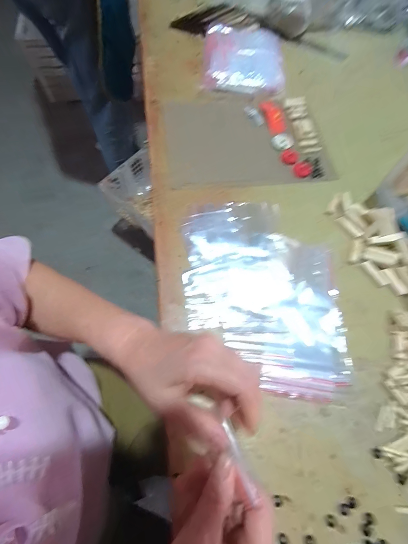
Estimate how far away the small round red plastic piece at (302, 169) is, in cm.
45.5
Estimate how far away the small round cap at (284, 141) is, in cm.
48.1
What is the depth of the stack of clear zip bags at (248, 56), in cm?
55.4
